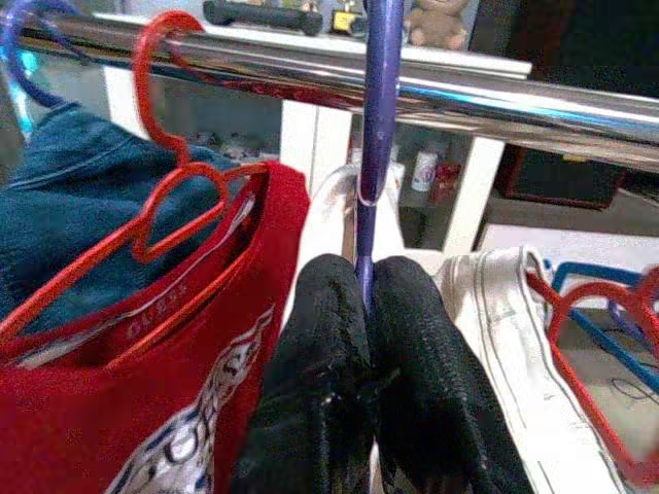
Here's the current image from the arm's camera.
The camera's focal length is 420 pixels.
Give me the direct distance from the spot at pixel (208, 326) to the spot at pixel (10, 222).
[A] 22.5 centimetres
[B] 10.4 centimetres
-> [B] 10.4 centimetres
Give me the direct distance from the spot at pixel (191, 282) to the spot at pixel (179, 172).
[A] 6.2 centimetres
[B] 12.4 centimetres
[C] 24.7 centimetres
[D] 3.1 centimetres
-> [A] 6.2 centimetres
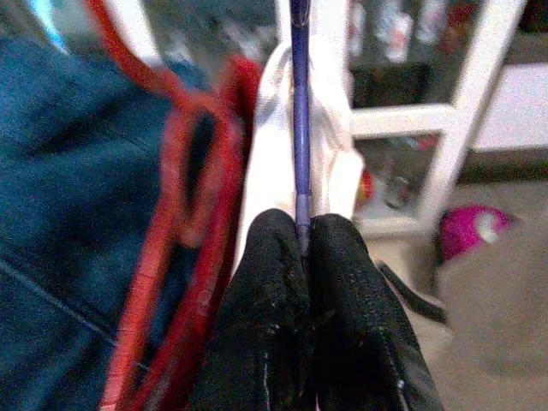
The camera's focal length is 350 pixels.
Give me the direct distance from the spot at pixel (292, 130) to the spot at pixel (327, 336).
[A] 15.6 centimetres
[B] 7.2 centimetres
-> [B] 7.2 centimetres
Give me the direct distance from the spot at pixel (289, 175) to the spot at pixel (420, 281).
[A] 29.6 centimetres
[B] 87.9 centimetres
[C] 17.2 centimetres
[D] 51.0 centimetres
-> [B] 87.9 centimetres
